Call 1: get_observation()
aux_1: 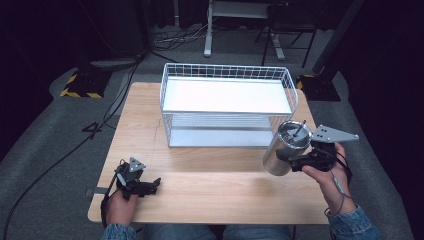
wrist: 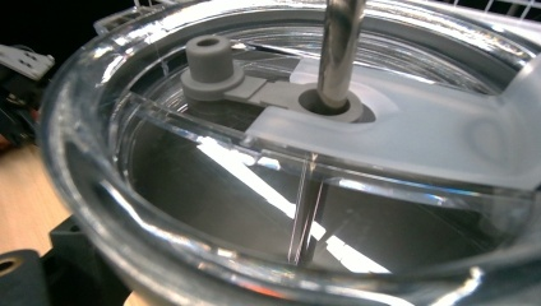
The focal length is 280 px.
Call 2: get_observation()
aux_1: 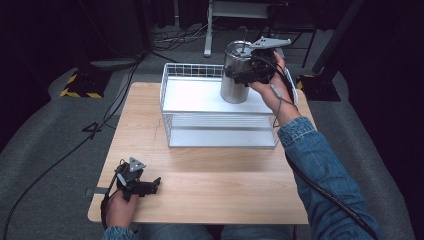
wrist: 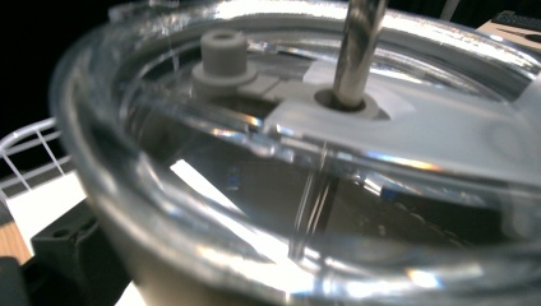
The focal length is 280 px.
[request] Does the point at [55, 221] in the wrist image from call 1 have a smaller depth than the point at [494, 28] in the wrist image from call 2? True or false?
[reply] True.
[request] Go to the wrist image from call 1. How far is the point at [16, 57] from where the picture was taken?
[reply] 35.8 cm.
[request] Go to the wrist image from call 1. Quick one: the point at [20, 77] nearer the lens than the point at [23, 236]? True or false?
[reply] False.
